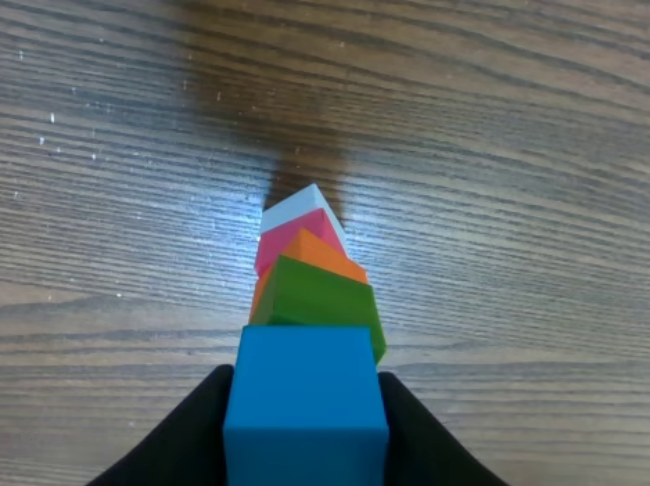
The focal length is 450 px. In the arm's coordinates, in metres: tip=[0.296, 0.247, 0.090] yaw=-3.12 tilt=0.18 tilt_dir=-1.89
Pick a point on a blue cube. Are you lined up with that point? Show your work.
Blue cube: at (306, 406)
Spot straight below the gripper: (306, 388)
Gap right in the picture ≈ 0.001 m
Gap up in the picture ≈ 0.008 m (measured parallel to the ground, though from here the point appears below the landing spot)
Picture right, in the arm's axes = (cos(yaw), sin(yaw)) = (cos(-3.12), sin(-3.12)) = (-1.000, -0.022)
Picture up, in the arm's axes = (-sin(yaw), cos(yaw)) = (0.022, -1.000)
Move = gap right · picture right + gap up · picture up = 0.001 · (-1.000, -0.022) + 0.008 · (0.022, -1.000) = (-0.001, -0.008) m
Target = tip + move = (0.296, 0.247) + (-0.001, -0.008) = (0.295, 0.239) m
Length of the move = √((-0.001)² + (-0.008)²) = 0.008 m
Lined up (within 0.02 m)? 0.008 < 0.02, so yes
